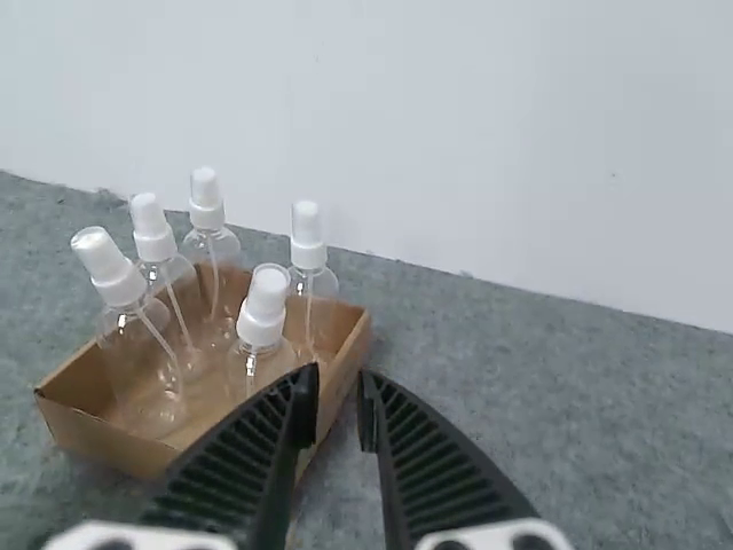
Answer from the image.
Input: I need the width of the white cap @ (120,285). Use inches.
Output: 0.7in
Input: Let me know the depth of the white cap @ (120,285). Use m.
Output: 0.271m
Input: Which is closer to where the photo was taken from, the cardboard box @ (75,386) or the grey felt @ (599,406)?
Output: the cardboard box
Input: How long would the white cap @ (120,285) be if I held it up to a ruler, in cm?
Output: 4.4cm
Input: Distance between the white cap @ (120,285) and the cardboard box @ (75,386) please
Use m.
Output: 0.104m
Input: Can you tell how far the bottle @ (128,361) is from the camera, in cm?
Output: 32.6cm
